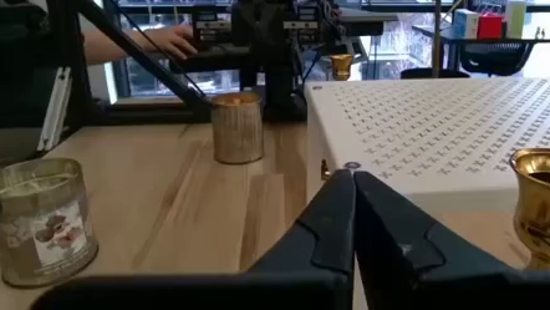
Input: distance gripper fingertips→the white perforated stand @ (432, 133)?
Output: about 175 mm
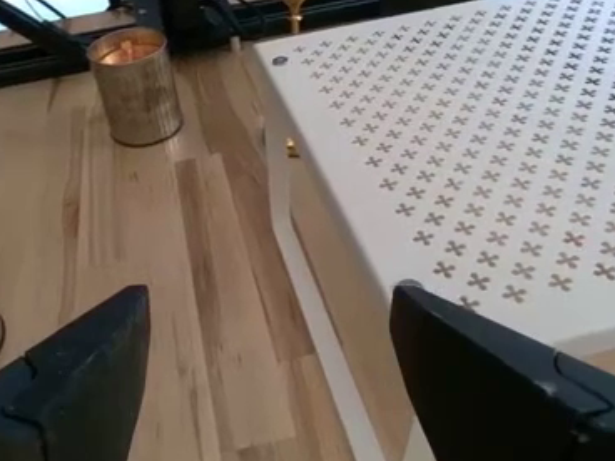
Input: distance gripper fingertips→the white perforated stand @ (517, 126)?
Output: about 184 mm
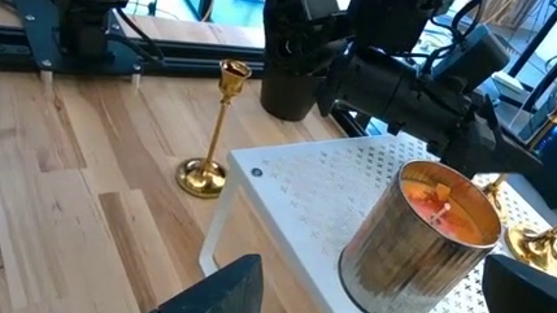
Input: distance gripper fingertips→the metal tin candle @ (427, 235)?
Output: about 135 mm
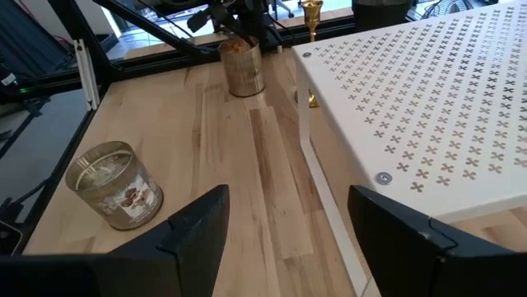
Input: distance gripper fingertips→the metal tin candle @ (109, 180)?
Output: about 258 mm
